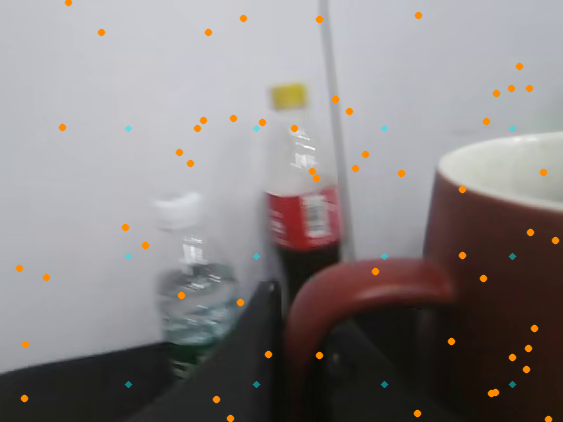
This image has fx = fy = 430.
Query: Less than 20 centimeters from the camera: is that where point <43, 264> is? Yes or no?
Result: no
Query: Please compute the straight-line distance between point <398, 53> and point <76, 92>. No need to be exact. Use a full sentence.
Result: The segment joining point <398, 53> and point <76, 92> has a length of 30 centimeters.
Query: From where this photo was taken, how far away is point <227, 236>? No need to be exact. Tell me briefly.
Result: From the lens, point <227, 236> is about 43 centimeters away.
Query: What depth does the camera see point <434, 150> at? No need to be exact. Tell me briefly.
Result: The depth at point <434, 150> is 45 centimeters.
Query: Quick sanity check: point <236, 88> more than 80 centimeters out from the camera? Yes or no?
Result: no
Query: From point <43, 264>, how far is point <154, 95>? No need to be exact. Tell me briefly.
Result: From point <43, 264> to point <154, 95> it is 19 centimeters.
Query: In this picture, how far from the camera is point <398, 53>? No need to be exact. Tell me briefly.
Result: The distance between the lens and point <398, 53> is 42 centimeters.
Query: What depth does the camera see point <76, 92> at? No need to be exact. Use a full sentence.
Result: Relative to the camera, point <76, 92> sits at a depth of 39 centimeters.
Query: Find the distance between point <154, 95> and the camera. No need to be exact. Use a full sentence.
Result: Relative to the camera, point <154, 95> sits at a depth of 40 centimeters.
